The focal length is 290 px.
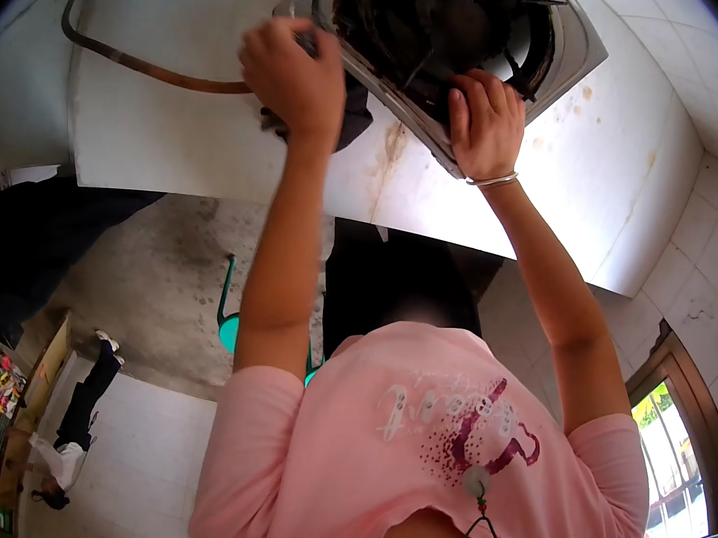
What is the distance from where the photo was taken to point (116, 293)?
1.699 m

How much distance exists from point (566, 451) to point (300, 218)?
321 mm

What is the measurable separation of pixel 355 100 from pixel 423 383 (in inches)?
13.36

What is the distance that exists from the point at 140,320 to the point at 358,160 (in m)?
2.140

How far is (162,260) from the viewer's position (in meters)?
1.345

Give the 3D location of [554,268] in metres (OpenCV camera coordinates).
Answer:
(0.197, -0.003, 0.247)

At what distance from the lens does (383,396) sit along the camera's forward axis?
0.707 feet

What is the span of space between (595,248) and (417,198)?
1.536ft

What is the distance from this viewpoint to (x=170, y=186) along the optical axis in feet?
1.298

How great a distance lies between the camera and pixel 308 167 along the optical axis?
0.242 meters

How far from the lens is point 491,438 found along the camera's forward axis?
0.567 feet

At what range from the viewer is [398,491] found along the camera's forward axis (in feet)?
0.507

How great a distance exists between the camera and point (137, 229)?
1.158 meters

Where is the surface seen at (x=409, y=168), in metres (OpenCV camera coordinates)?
(0.076, -0.153, 0.418)

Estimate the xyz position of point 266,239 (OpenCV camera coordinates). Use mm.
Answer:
(-84, -28, 256)

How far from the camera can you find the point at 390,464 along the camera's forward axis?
0.574ft

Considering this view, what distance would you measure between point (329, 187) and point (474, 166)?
0.224 metres
